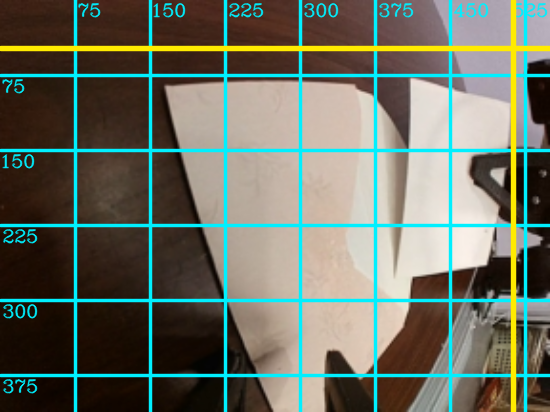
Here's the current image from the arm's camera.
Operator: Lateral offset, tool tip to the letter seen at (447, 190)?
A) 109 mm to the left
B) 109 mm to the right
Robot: B)
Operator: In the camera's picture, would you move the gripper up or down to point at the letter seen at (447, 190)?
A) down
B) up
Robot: B)
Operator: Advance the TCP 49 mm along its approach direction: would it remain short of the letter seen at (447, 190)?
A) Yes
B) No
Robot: A)
